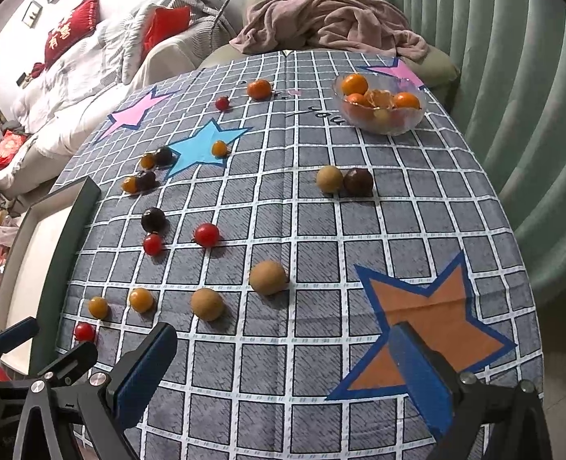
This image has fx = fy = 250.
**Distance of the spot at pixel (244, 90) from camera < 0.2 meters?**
No

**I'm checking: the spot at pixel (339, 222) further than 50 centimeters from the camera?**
No

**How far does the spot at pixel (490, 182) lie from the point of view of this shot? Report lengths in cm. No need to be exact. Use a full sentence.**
Seen from the camera, the spot at pixel (490, 182) lies at a depth of 22 centimeters.

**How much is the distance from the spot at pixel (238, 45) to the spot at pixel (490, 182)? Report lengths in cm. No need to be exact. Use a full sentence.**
The estimated distance from the spot at pixel (490, 182) to the spot at pixel (238, 45) is 93 centimeters.

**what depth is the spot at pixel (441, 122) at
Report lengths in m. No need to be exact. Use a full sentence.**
The range from the camera to the spot at pixel (441, 122) is 0.29 meters.

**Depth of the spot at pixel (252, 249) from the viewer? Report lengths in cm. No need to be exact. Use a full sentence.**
Measured from the camera, the spot at pixel (252, 249) is 21 centimeters away.

